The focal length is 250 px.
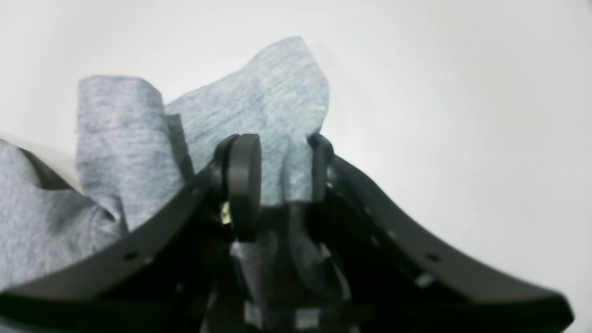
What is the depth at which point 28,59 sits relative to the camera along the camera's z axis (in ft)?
0.45

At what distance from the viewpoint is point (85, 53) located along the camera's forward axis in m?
0.14

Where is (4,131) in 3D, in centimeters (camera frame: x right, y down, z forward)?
(-15.7, -1.9, 13.3)

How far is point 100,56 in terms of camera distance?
5.46 inches

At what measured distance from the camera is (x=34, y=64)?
13.6cm

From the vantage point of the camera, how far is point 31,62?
0.14 m

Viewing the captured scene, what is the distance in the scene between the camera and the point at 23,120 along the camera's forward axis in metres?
0.13

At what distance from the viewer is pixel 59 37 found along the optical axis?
13.9 centimetres

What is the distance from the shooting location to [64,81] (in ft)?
0.45

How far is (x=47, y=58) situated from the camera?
0.451 ft
